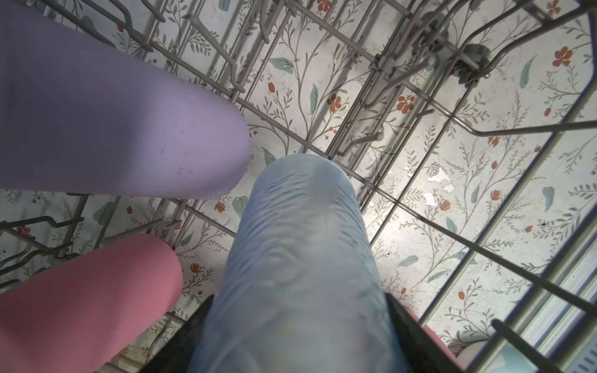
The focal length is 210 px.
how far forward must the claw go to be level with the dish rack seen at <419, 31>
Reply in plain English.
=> The approach depth from the fingertips to the dish rack seen at <419, 31> is about 15.9 cm.
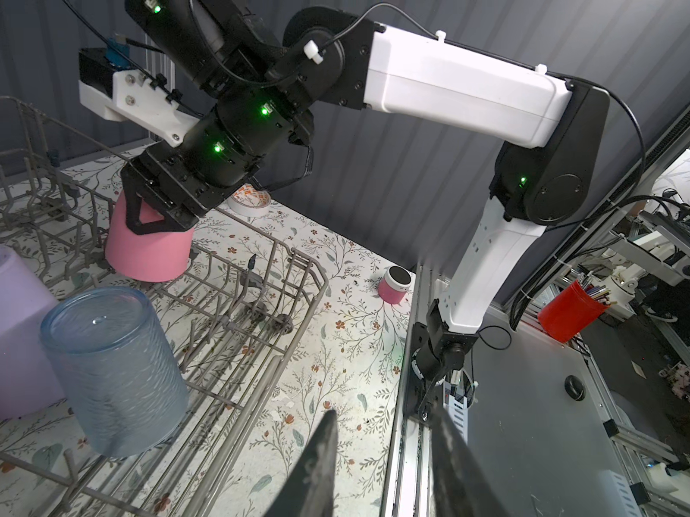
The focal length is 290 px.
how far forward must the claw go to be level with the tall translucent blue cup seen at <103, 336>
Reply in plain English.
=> The approach depth from the fingertips to the tall translucent blue cup seen at <103, 336> is about 11.2 cm.
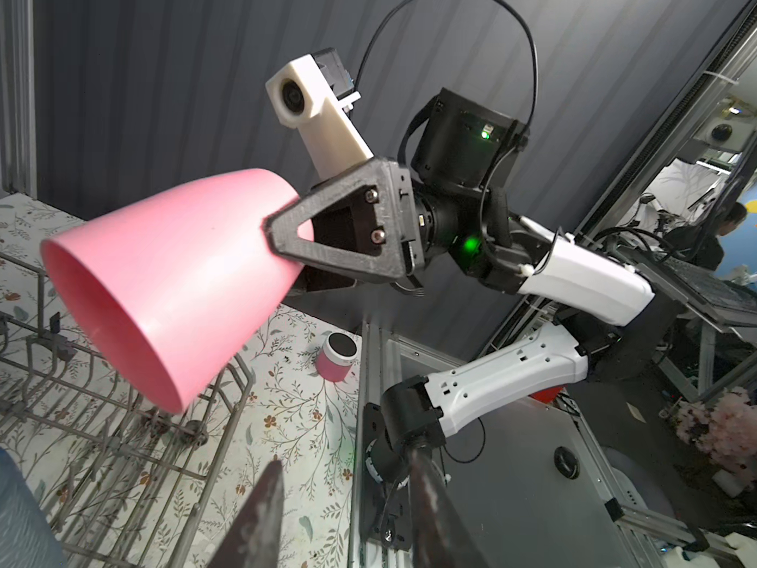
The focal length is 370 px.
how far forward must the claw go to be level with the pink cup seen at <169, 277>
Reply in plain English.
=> The approach depth from the fingertips to the pink cup seen at <169, 277> is about 5.6 cm.
